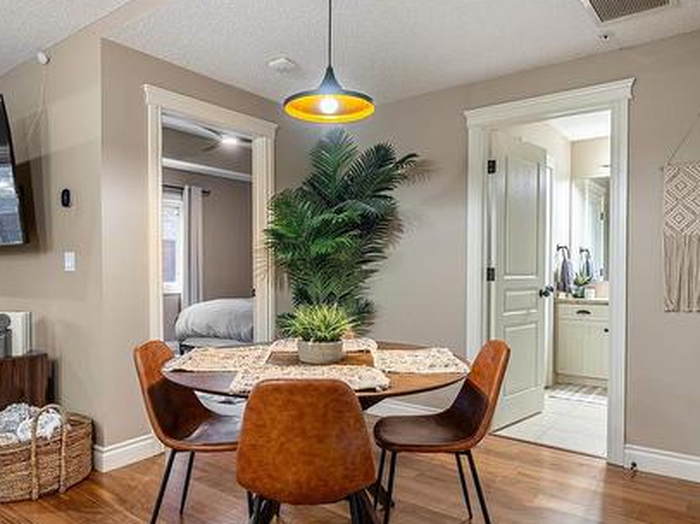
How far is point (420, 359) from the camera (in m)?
2.123
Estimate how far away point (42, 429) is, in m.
2.664
